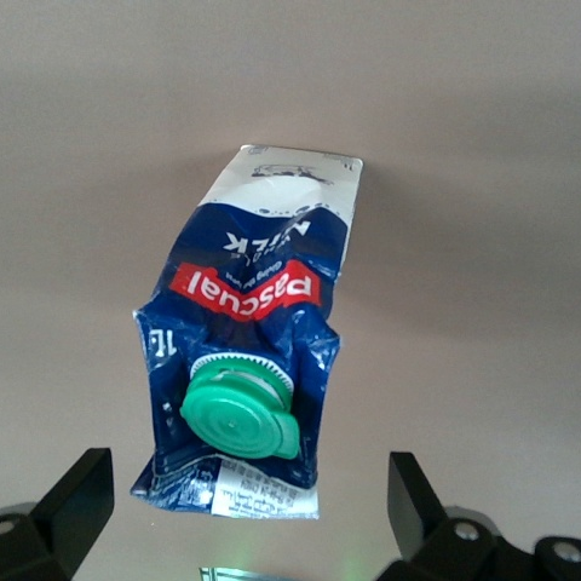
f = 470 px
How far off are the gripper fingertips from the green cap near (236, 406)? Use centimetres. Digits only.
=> 5
